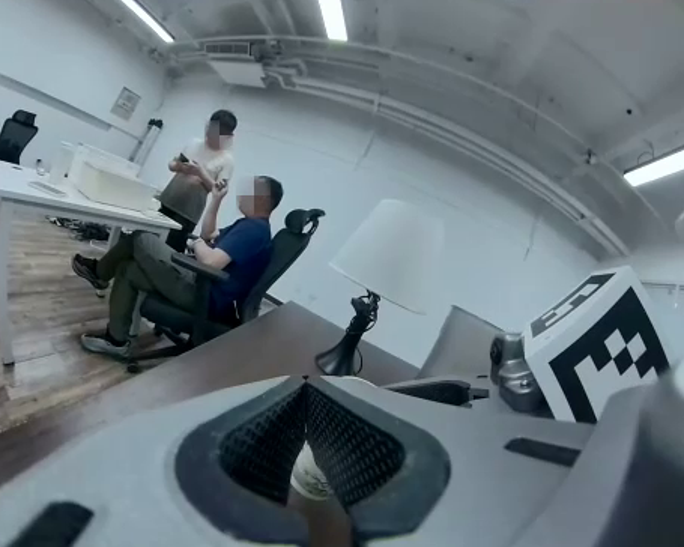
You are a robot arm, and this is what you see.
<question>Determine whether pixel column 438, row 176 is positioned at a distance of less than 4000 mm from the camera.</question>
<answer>yes</answer>
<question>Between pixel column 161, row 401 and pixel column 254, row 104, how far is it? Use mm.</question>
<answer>Around 4025 mm, point to point.</answer>
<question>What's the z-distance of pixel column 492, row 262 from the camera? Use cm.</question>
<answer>Somewhere near 262.2 cm.</answer>
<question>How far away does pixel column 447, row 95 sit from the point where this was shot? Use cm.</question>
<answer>Maybe 238.2 cm.</answer>
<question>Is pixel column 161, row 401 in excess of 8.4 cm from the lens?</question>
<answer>yes</answer>
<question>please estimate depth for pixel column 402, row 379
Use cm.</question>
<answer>Pixel column 402, row 379 sits about 59.2 cm away.</answer>
